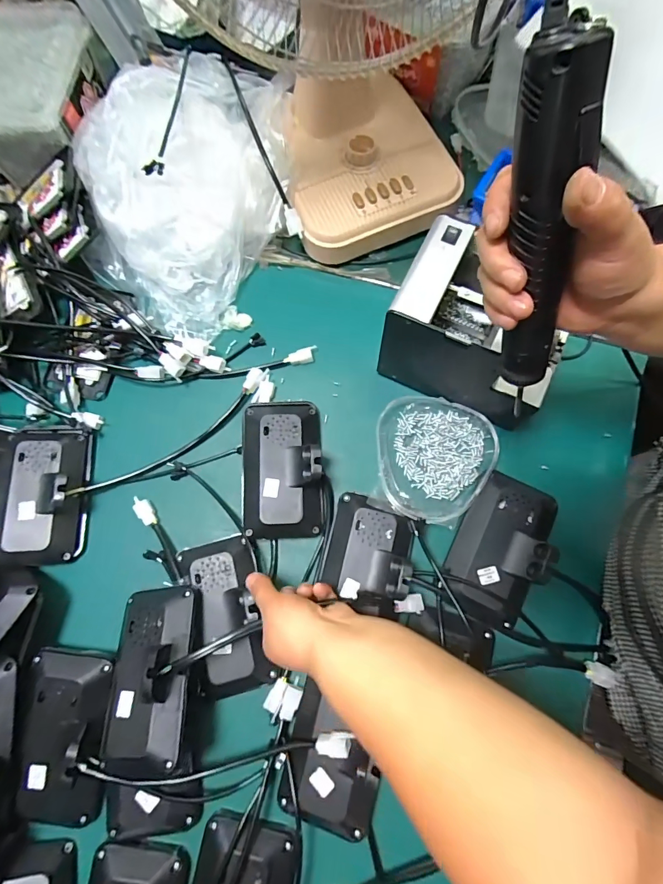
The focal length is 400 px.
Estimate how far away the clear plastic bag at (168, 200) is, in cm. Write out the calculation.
Endpoints: (196, 52), (196, 339)
Physical size ≈ 37.5 cm
Size in pixels = 339 - 52 = 287 px
Distance = focal length · physical size / size in pixels = 400 · 37.5 / 287 = 52.3 cm
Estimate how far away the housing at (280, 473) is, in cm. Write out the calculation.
Endpoints: (279, 402), (283, 539)
Physical size ≈ 15.9 cm
Size in pixels = √((283 - 279)² + (539 - 402)²) = 137 px
Distance = focal length · physical size / size in pixels = 400 · 15.9 / 137 = 46.4 cm
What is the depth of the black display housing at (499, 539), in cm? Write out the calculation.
Endpoints: (536, 489), (469, 615)
Physical size ≈ 15.3 cm
Size in pixels = √((536 - 469)² + (615 - 489)²) = 143 px
Distance = focal length · physical size / size in pixels = 400 · 15.3 / 143 = 42.8 cm
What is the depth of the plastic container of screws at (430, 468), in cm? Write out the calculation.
Endpoints: (436, 398), (436, 524)
Physical size ≈ 14.9 cm
Size in pixels = 524 - 398 = 126 px
Distance = focal length · physical size / size in pixels = 400 · 14.9 / 126 = 47.3 cm
